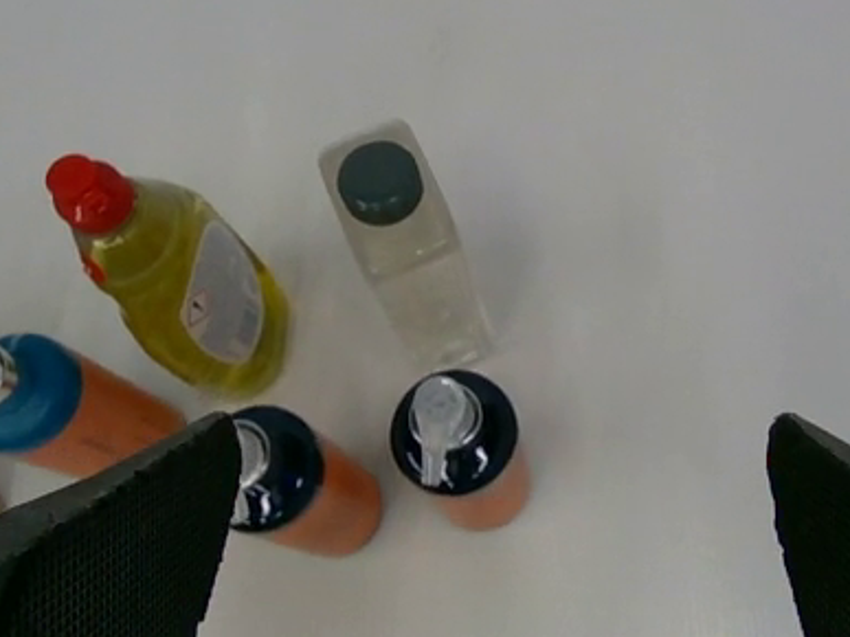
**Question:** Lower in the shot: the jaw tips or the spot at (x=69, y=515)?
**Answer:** In the shot, the spot at (x=69, y=515) appears lower than the jaw tips.

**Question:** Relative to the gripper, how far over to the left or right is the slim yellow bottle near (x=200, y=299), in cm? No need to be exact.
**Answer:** The off-center distance of the slim yellow bottle near (x=200, y=299) from the gripper centerline is 15 centimetres left.

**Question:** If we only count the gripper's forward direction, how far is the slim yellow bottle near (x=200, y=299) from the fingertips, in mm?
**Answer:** Measured along the approach axis, the fingertips are short of the slim yellow bottle near (x=200, y=299) by 196 millimetres.

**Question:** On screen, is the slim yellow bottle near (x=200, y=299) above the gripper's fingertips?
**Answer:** Yes.

